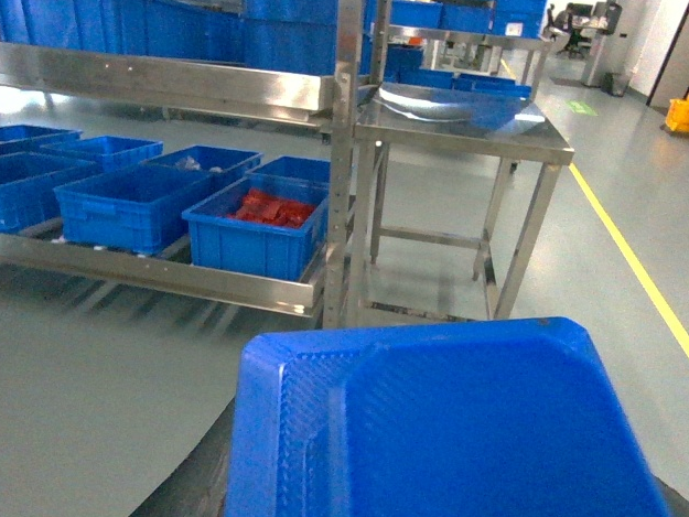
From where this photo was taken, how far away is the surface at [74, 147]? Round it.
Somewhere near 199 cm.
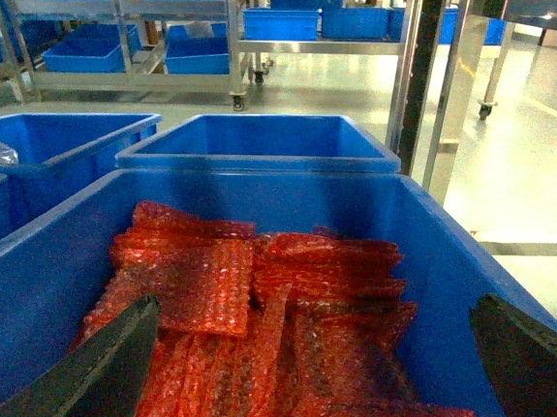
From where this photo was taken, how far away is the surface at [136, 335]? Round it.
Somewhere near 8 cm.
